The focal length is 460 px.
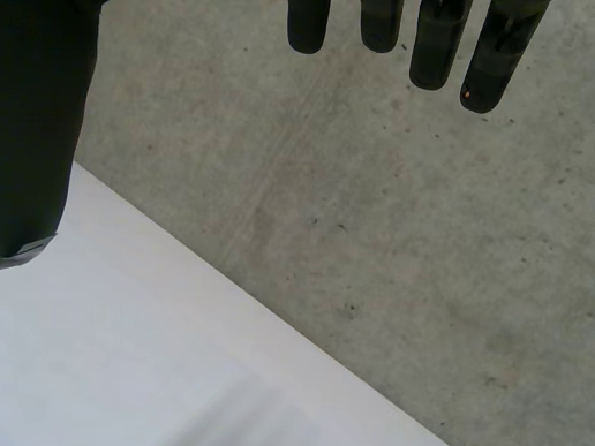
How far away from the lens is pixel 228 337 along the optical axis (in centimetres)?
55.2

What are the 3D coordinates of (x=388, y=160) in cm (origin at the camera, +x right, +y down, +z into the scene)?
(12.6, -8.7, 63.2)

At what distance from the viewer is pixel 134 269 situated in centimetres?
57.6

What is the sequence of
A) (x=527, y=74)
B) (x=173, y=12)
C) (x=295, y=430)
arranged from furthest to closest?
(x=173, y=12) > (x=527, y=74) > (x=295, y=430)

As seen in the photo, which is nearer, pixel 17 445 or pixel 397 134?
pixel 17 445

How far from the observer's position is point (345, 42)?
64.3 cm

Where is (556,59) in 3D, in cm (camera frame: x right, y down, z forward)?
(32.2, -20.4, 56.0)

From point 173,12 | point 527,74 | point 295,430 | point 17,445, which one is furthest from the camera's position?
point 173,12

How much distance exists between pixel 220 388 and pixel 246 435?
0.06 metres

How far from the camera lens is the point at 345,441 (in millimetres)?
489

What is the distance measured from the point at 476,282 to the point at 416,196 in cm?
13.8

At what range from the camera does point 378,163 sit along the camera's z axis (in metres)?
0.64

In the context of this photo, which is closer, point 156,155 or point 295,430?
point 295,430

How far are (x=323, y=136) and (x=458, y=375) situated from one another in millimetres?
377

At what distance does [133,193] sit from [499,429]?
65.5 cm

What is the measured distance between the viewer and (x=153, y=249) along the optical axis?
0.66m

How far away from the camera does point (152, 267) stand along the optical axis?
60.2 centimetres

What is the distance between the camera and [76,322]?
16.66 inches

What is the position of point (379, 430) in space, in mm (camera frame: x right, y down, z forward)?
(100, 251, 553)

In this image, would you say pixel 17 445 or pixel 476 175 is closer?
pixel 17 445

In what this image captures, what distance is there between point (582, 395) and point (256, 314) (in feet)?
1.41

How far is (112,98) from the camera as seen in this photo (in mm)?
776

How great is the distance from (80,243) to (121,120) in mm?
299
